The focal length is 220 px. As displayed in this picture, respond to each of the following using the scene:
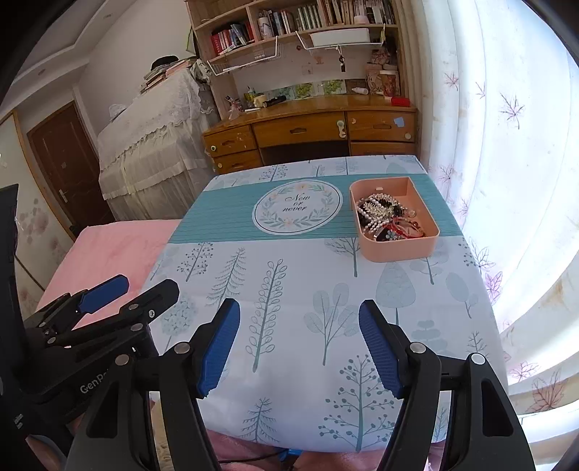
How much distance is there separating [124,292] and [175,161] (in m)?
1.36

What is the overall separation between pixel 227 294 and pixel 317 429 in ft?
0.84

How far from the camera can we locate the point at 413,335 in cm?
24.7

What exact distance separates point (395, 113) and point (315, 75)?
0.75 meters

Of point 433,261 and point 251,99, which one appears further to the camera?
point 251,99

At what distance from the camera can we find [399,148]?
0.95 metres

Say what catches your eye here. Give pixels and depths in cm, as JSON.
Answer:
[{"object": "pink tray", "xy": [401, 253], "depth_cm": 32.1}, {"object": "tree-print cloth", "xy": [289, 290], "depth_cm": 34.0}]

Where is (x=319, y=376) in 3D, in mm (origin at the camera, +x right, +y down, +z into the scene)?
(25, 156, 241)

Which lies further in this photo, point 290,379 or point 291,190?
point 291,190

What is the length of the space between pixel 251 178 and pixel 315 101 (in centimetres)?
86.6

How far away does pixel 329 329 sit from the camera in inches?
11.15

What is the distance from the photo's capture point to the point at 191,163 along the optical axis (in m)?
1.23

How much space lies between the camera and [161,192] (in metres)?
1.42

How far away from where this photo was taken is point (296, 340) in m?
0.28

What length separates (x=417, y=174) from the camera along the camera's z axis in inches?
19.39

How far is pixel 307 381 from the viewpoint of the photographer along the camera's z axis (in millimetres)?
238

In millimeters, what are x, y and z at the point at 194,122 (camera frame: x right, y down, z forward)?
(-693, -839, 1174)

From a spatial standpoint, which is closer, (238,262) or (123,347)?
(123,347)
